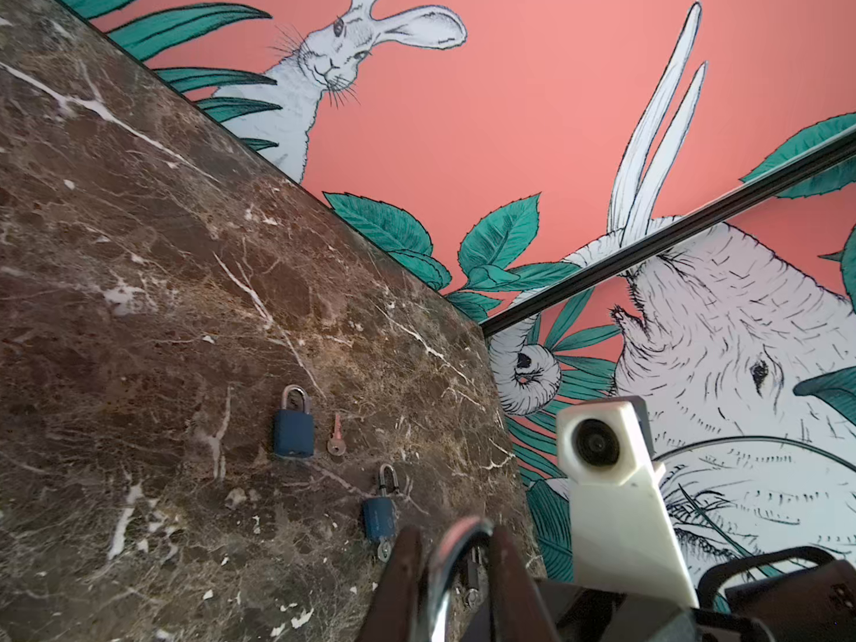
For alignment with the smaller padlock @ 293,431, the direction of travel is left.
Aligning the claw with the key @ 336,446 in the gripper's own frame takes 12.2 centimetres to the left and 19.8 centimetres down.
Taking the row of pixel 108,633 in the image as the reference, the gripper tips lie above it.
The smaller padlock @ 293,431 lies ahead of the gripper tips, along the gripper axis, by 21.5 centimetres.
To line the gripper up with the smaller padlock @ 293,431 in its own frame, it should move 14.5 centimetres to the left and 15.1 centimetres down.
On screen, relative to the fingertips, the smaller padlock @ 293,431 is higher.
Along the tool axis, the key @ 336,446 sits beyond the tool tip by 24.8 centimetres.
